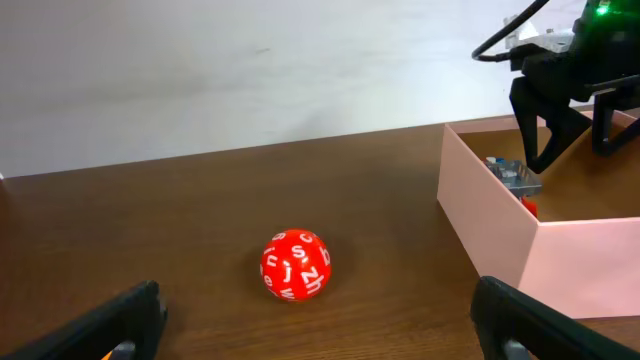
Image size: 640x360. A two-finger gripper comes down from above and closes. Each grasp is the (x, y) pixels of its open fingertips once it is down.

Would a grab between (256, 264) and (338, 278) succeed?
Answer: Yes

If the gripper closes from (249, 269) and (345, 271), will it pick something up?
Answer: Yes

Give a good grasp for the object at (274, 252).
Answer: [[255, 271], [338, 267]]

